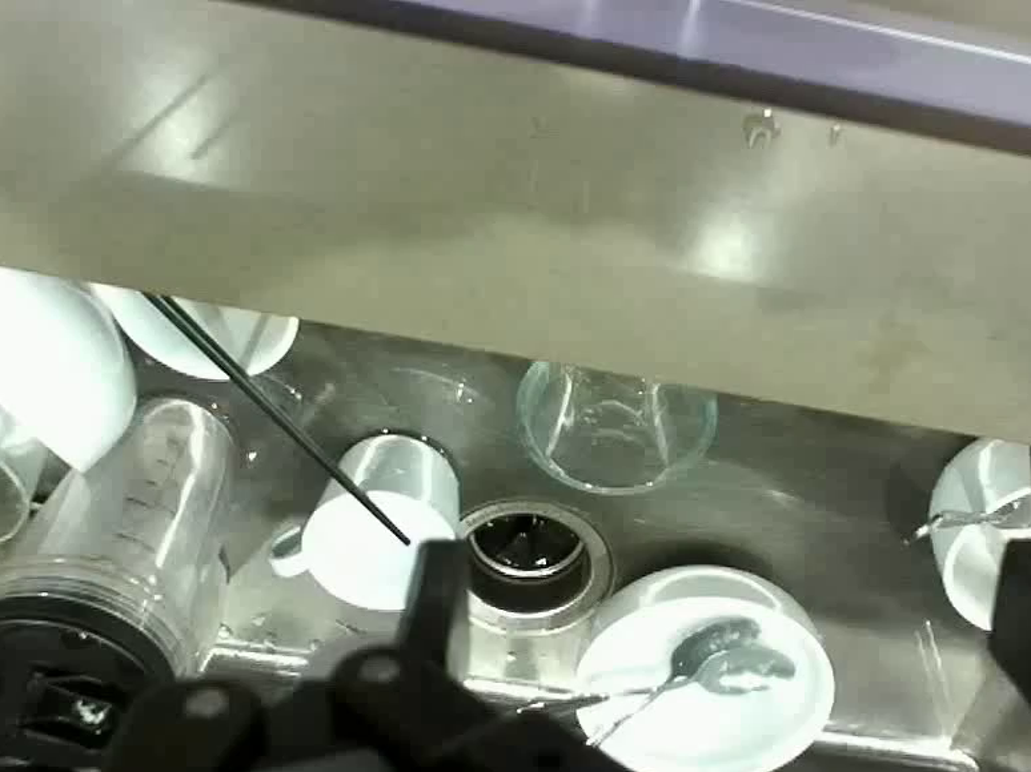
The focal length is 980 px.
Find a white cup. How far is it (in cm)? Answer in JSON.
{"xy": [339, 547], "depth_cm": 54.6}
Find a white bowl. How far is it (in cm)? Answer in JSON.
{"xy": [699, 740], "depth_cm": 66.7}
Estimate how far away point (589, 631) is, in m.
0.61
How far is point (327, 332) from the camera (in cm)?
54.3
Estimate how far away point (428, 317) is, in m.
0.32
